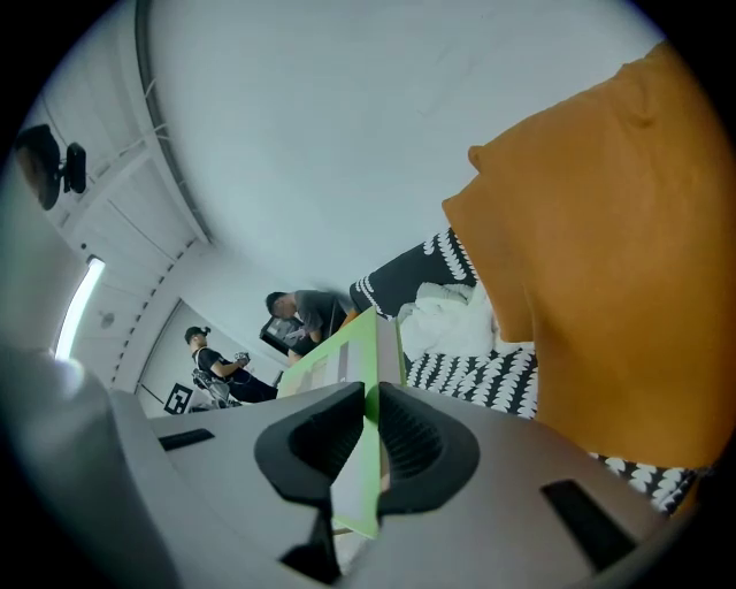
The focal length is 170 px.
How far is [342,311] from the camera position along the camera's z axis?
56.64 inches

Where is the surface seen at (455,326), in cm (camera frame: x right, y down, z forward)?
(27.4, 8.9, 54.2)

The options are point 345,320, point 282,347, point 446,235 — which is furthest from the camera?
point 282,347

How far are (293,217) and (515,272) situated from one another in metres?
1.054

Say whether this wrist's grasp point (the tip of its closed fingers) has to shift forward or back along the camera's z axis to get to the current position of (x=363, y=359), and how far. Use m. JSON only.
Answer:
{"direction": "forward", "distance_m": 0.022}

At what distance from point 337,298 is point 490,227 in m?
1.416

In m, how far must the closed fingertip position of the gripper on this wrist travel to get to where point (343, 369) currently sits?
0.034

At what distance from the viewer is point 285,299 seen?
4.574 ft

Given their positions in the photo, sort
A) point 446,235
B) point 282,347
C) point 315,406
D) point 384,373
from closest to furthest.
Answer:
1. point 315,406
2. point 384,373
3. point 446,235
4. point 282,347

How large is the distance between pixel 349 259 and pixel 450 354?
73.6 centimetres

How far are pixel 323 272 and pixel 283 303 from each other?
18.06 inches

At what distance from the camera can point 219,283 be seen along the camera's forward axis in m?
2.276

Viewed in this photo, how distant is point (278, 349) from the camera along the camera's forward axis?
226.6cm

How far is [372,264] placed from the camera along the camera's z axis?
36.57 inches

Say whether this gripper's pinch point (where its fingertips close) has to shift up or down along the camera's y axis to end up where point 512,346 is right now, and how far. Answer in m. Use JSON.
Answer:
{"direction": "down", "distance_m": 0.072}

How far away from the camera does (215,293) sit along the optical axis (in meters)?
2.241

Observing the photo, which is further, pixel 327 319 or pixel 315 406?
pixel 327 319

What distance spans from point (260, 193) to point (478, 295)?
1.228 metres

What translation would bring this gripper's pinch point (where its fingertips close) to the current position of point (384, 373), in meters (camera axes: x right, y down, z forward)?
(0.015, 0.000, 0.012)

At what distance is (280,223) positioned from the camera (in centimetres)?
101.7

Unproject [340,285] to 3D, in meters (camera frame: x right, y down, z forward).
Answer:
(-0.250, -0.103, 1.338)

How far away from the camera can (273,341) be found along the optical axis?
7.207 feet

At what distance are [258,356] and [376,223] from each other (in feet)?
9.314

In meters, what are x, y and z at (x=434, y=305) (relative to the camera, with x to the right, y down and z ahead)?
(0.230, 0.024, 0.637)

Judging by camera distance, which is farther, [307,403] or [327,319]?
[327,319]

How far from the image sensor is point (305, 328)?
1.342m

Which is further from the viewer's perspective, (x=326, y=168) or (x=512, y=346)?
(x=326, y=168)
